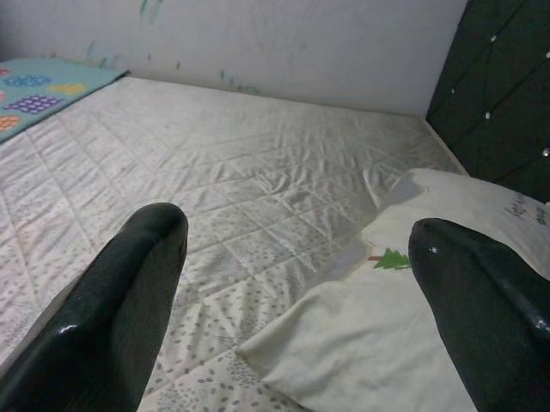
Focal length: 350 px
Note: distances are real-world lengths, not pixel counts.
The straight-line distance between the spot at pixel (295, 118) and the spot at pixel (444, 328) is 118.0 cm.
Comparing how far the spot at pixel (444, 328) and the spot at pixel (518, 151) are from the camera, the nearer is the spot at pixel (444, 328).
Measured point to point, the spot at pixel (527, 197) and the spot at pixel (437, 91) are 77.0 cm apart.
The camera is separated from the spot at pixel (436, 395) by 33.3 cm.
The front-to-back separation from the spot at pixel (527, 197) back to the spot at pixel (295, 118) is 57.0 cm.
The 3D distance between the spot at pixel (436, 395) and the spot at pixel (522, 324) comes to 33.2 cm.
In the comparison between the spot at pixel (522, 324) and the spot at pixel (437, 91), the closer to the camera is the spot at pixel (522, 324).
